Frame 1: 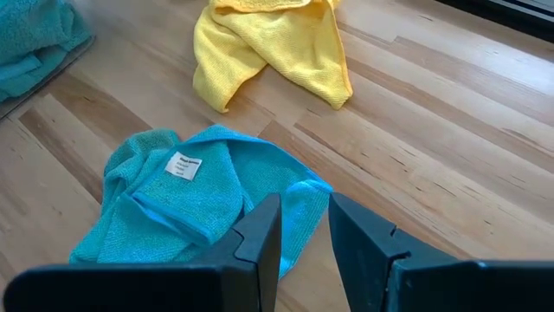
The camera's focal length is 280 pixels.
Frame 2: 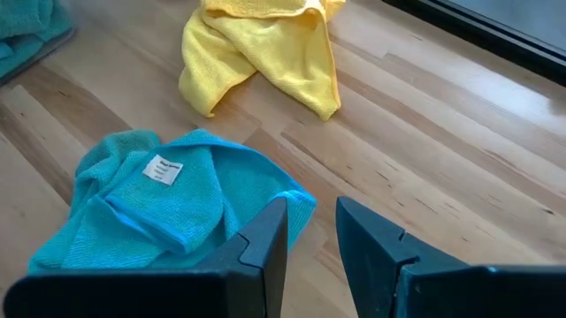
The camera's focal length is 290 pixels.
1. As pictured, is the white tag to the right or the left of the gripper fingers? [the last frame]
Left.
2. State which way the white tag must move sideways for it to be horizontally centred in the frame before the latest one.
Right.
